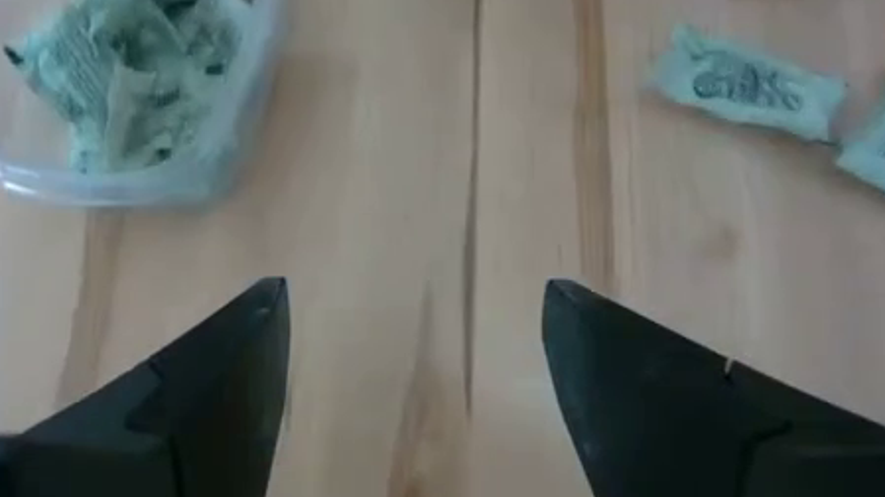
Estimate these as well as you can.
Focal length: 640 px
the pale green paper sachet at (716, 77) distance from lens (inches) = 8
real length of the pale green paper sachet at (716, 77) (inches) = 2
